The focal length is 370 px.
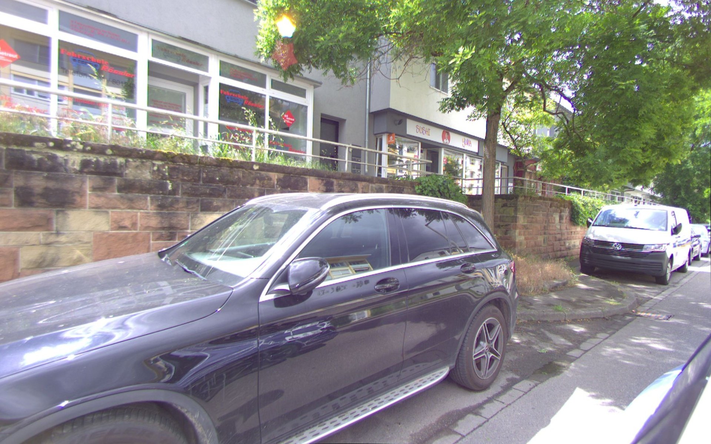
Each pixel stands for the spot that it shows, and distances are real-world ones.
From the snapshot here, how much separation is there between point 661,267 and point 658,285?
17.2 inches

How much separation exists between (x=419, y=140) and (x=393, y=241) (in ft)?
36.5

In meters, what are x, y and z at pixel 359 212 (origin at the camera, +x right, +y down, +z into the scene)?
(0.07, -0.04, 2.65)

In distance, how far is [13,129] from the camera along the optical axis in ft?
10.8

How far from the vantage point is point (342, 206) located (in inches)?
89.0

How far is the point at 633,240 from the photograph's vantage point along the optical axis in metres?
8.97

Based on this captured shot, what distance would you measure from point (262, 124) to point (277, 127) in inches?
21.4

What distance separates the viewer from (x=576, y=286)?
23.2 feet

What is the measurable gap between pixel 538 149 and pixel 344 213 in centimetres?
1119

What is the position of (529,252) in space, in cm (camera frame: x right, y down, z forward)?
(449, 84, 923)

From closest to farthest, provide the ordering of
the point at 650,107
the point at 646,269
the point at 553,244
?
1. the point at 650,107
2. the point at 646,269
3. the point at 553,244

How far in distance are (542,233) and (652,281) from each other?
8.67 feet

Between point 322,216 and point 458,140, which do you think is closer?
point 322,216

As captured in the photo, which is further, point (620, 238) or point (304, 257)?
point (620, 238)

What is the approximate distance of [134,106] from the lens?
3.83 metres

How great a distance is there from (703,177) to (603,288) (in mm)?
30324

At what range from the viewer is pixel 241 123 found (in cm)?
462

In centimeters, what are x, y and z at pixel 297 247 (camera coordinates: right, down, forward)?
(-54, 29, 373)

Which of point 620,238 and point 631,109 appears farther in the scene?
point 620,238

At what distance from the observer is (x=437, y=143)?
539 inches

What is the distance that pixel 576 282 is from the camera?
24.9ft

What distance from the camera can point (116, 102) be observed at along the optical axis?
371 cm

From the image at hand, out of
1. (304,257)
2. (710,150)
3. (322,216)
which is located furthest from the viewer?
(710,150)
